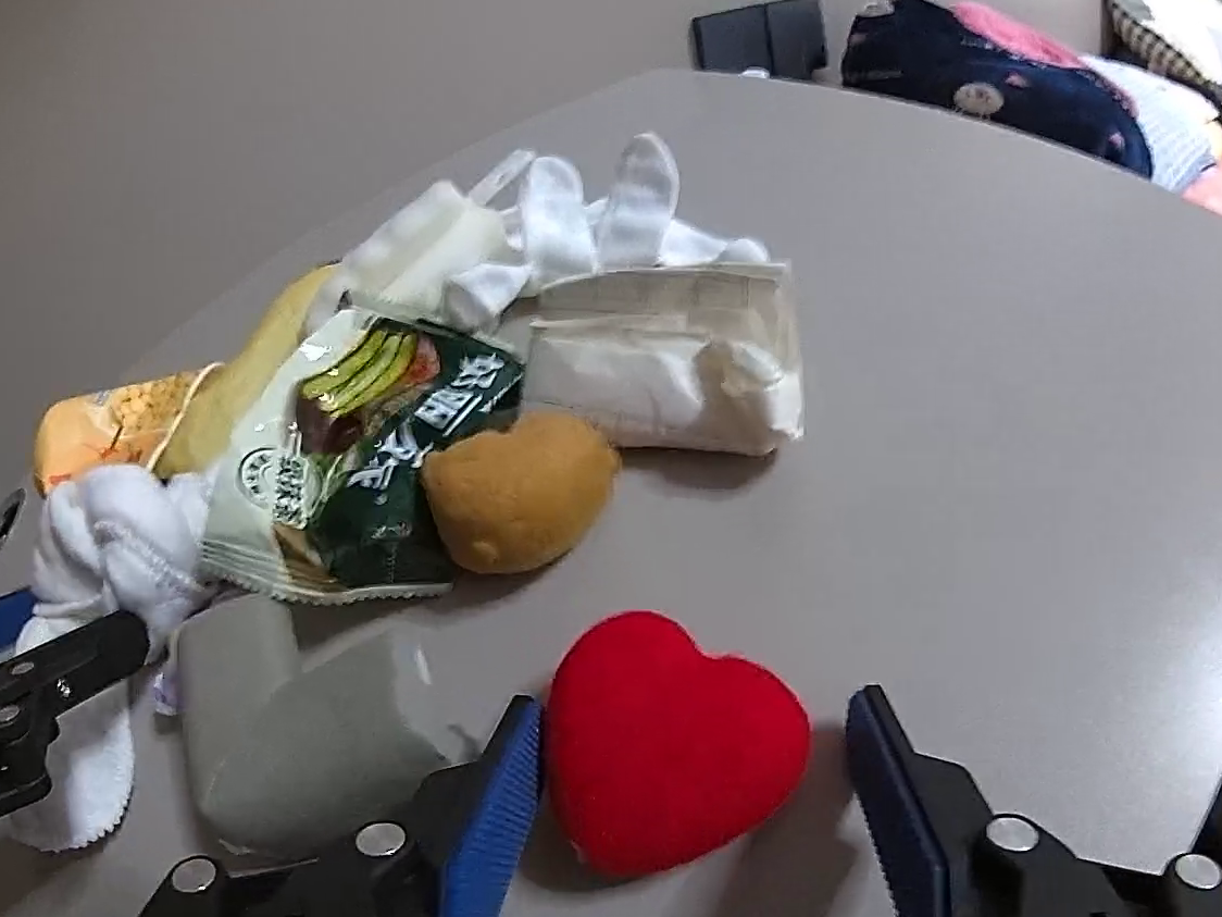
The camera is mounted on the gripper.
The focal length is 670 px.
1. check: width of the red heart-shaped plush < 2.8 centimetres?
nope
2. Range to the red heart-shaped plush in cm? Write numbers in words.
eleven centimetres
